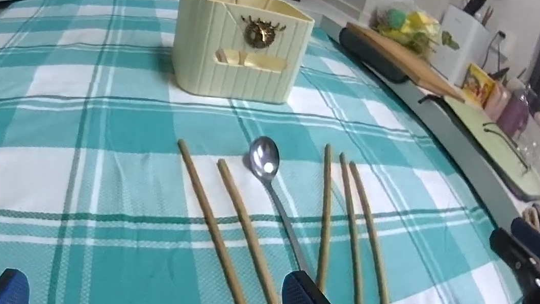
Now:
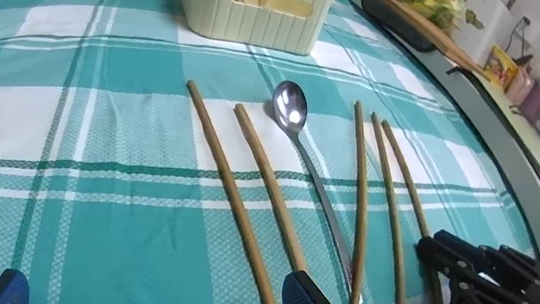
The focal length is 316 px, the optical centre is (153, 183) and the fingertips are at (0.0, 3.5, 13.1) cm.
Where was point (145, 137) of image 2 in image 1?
[145, 192]
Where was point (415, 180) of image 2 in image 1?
[377, 211]
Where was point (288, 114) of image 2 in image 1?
[263, 165]
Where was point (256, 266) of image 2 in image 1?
[235, 291]
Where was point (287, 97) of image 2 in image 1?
[262, 152]
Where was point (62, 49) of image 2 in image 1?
[70, 110]
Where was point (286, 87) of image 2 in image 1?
[261, 143]
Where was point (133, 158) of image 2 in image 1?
[137, 210]
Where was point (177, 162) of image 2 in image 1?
[171, 212]
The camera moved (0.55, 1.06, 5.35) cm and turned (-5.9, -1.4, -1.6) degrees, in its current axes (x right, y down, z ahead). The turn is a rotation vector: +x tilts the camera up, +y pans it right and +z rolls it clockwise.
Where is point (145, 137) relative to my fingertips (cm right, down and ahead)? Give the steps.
Match in image 1: (145, 192)
Lens distortion: small
Without the rotation = (145, 192) rotated by (5.9, 1.4, 1.6) degrees = (153, 159)
Parallax in y = 159 - 137 = 22 px
Pixels from centre = 159 - 183 = -24 px
Depth = (focal length * move down - pixels from centre * move ahead) / parallax = (316 * 1.06 - (-24) * 5.35) / 22 = (334.96 - (-128.4)) / 22 = 463.36 / 22 = 21.1 cm
Right of the camera = (x - centre x) * depth / focal length = (145 - 153) * 21.1 / 316 = -0.5 cm
Down from the camera = (y - centre y) * depth / focal length = (137 - 183) * 21.1 / 316 = -3.1 cm
Offset = (right, down, depth) - fingertips = (-0.5, -3.1, 21.1) - (0.0, 3.5, 13.1) = (-0.5, -6.6, 8.0) cm
If I closed now, would that point be between the fingertips? no
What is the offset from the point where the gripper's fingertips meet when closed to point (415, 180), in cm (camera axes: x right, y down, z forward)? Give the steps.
Match in image 1: (377, 211)
Lens distortion: too large to triangulate
Estimated depth: about 21.8 cm
Right of the camera: about 24.5 cm
Down from the camera: about -0.4 cm
Offset = (right, down, depth) - fingertips = (24.5, -0.4, 21.8) - (0.0, 3.5, 13.1) = (24.5, -3.9, 8.7) cm
If I closed now, would that point be between the fingertips? no
